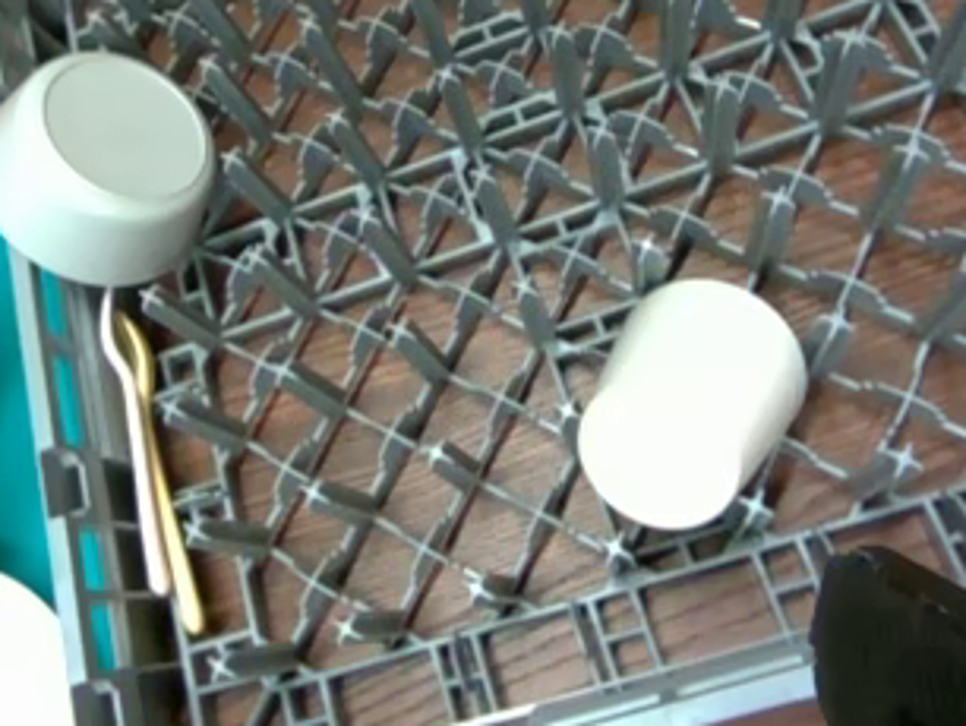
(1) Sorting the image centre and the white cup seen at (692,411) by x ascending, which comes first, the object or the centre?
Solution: The centre.
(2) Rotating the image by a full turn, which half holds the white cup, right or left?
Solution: Right.
